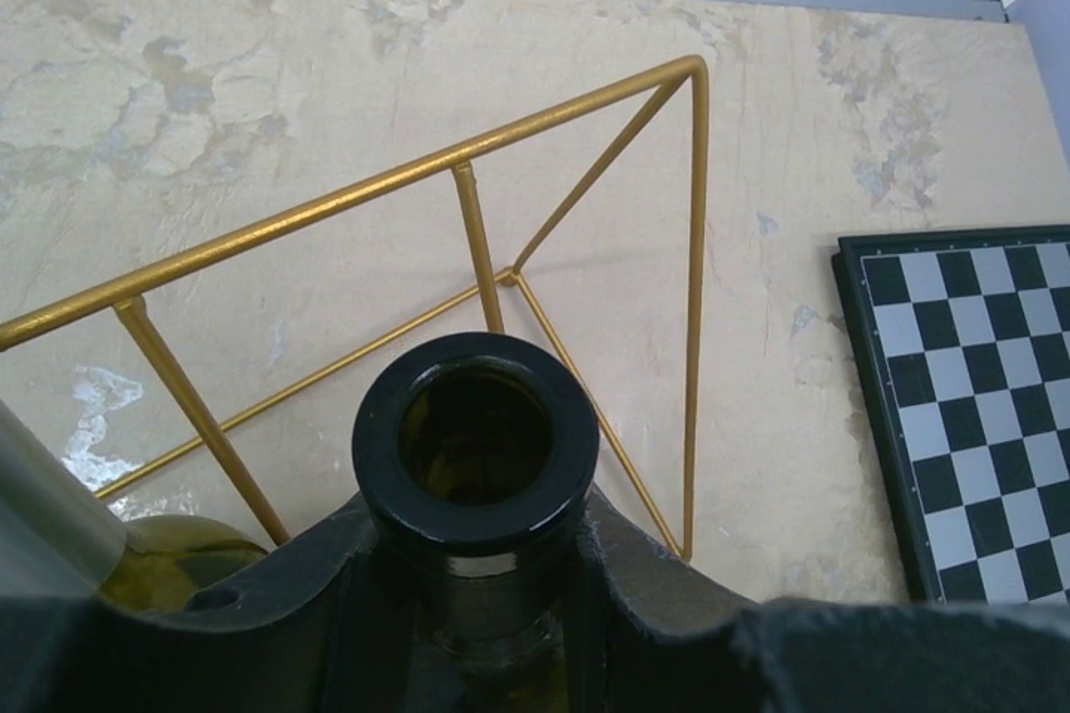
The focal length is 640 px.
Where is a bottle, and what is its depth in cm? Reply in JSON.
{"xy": [476, 422], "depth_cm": 11.5}
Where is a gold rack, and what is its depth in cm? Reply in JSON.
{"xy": [118, 296], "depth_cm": 13.4}
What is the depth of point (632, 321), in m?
0.403
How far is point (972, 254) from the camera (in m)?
0.475
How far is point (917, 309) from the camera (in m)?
0.448
